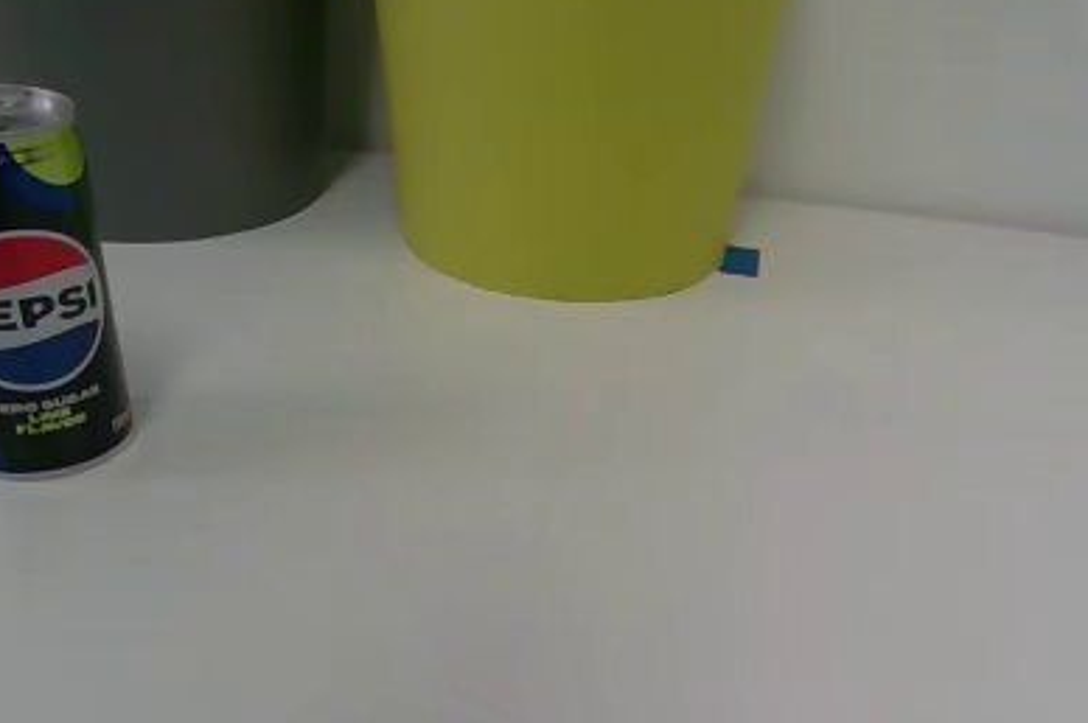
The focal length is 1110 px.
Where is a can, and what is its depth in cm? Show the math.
Pixel: (43, 318)
Opposite edges: (51, 93), (51, 469)
Span in pixels = 469 - 93 = 376 px
Real span ≈ 10.8 cm
Depth = focal length · real span / span in pixels = 1110 · 10.8 / 376 = 31.9 cm
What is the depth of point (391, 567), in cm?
31.3
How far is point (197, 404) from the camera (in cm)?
37.9
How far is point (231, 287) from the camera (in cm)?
46.3
